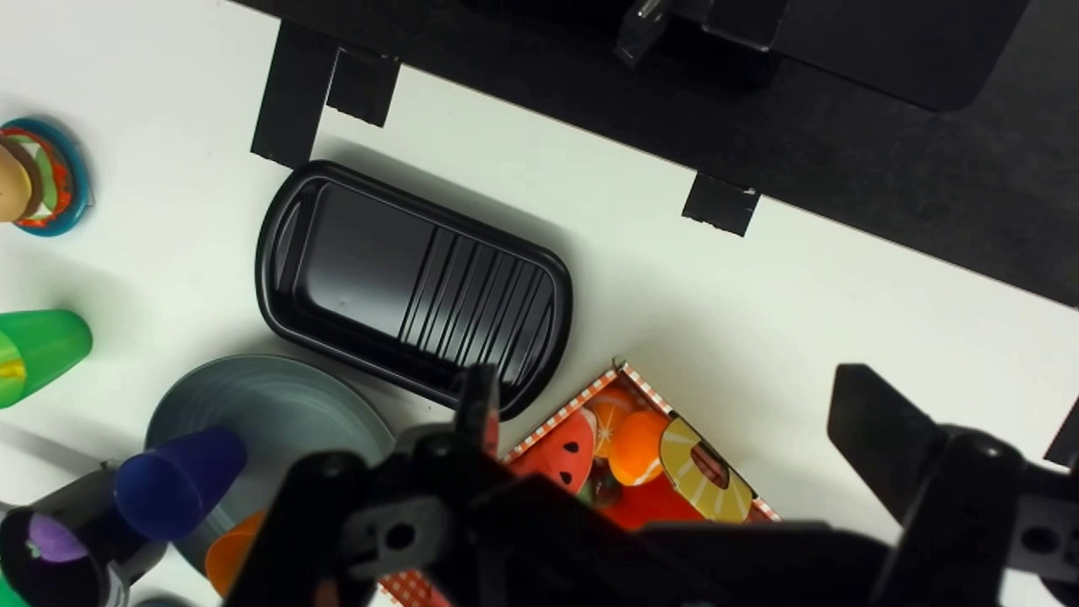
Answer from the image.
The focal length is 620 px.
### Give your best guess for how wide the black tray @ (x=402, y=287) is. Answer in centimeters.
approximately 14.9 centimeters

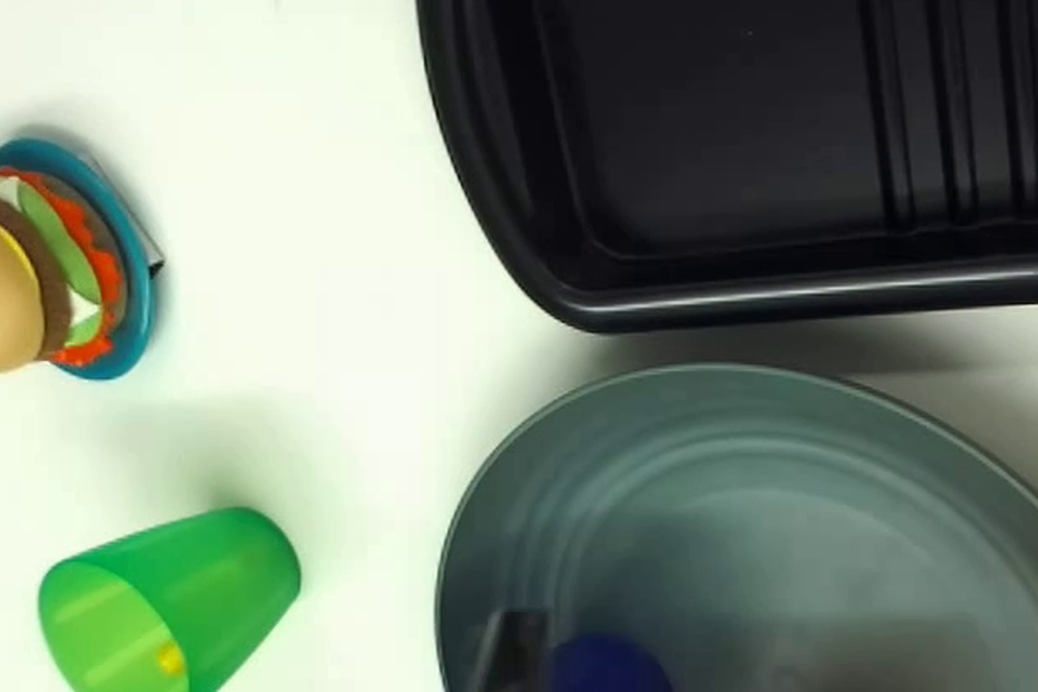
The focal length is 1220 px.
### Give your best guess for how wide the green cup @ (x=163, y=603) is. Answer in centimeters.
approximately 6.7 centimeters

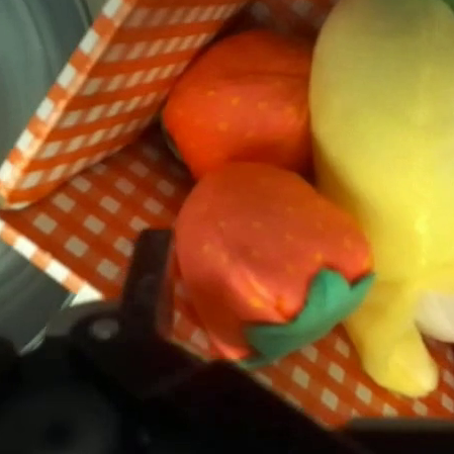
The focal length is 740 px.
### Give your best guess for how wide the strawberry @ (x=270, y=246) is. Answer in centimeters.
approximately 4.8 centimeters

